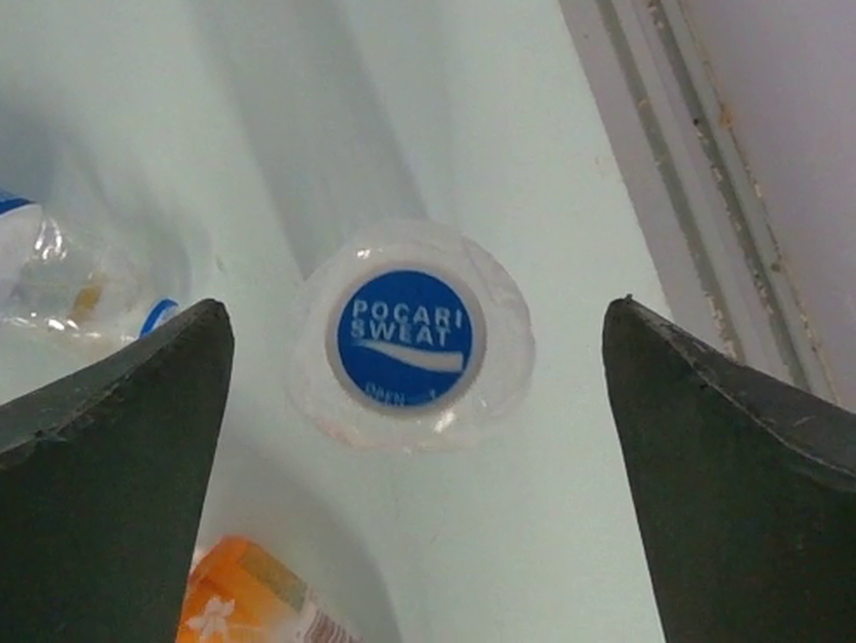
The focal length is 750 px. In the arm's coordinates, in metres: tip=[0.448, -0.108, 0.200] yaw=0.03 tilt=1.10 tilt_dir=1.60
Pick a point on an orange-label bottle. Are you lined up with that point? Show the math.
Orange-label bottle: pixel (250, 603)
Where the gripper would land if lowered vertically: (414, 316)
Error right in the image ≈ -0.059 m
Error up in the image ≈ -0.088 m
Image right, in the arm's axes = (cos(yaw), sin(yaw)) = (cos(0.03), sin(0.03)) = (1.000, 0.030)
Image up, in the arm's axes = (-sin(yaw), cos(yaw)) = (-0.030, 1.000)
Move = error right * image right + error up * image up = -0.059 * (1.000, 0.030) + (-0.088) * (-0.030, 1.000) = (-0.056, -0.090) m
New position = tip + move = (0.448, -0.108) + (-0.056, -0.090) = (0.392, -0.198) m
Length of the move = sqrt((-0.056)^2 + (-0.090)^2) = 0.106 m
Lined up (within 0.02 m)? 0.106 >= 0.02, so no
